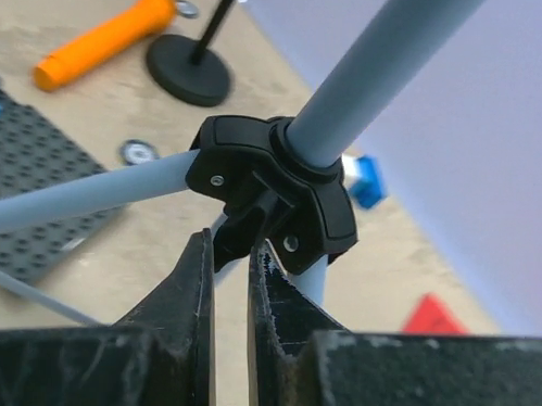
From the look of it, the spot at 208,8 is 0.703 m from the camera.
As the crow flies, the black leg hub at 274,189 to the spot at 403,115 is 0.556 m.
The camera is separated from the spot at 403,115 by 0.655 m.
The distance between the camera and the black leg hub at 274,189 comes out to 0.141 m.
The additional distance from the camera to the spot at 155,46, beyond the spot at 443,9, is 0.441 m.
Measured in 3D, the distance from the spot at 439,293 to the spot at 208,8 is 0.516 m.
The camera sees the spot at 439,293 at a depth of 0.576 m.
